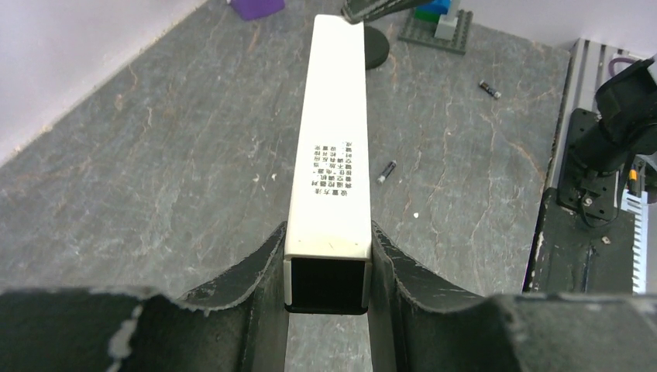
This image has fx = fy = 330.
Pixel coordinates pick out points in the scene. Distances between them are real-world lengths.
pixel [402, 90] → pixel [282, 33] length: 0.261 meters.
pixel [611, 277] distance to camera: 0.407 meters.
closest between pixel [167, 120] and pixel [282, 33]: Pixel [167, 120].
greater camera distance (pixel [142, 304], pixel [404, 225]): Pixel [404, 225].
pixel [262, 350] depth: 0.078 meters.
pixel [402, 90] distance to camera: 0.568 meters.
